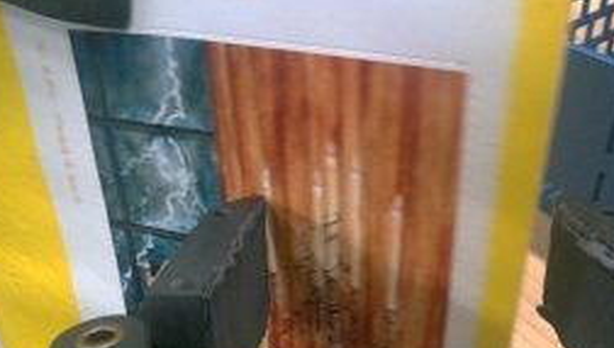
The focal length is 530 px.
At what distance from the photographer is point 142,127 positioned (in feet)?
0.39

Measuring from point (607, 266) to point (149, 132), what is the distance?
9.4 centimetres

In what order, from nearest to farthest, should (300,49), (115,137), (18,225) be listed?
(300,49) < (115,137) < (18,225)

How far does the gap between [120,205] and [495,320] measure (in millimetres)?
90

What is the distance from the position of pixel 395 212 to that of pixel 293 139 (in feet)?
0.08

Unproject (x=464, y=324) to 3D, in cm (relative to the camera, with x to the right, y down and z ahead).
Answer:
(3.1, 3.0, 10.1)

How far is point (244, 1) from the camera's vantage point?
0.312ft

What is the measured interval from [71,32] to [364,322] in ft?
0.28

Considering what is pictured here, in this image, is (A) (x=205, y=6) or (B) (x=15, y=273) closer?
(A) (x=205, y=6)

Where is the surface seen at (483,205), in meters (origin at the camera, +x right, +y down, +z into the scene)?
(0.031, 0.006, 0.090)

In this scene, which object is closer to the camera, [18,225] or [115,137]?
[115,137]

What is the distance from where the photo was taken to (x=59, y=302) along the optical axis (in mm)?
151

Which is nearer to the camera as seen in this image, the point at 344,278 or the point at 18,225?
the point at 344,278

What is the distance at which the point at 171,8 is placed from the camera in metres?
0.10

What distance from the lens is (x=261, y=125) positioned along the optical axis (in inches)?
4.19

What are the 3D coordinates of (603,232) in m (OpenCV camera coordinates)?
(0.048, 0.009, 0.081)

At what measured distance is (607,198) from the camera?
0.22m

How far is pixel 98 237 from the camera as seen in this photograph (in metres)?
0.14

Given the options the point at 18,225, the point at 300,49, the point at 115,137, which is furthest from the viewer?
the point at 18,225

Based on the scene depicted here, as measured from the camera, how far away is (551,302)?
0.09 m

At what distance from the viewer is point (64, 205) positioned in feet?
0.46

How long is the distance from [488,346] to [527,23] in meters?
0.06

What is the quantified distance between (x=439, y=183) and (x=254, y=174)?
0.128 feet
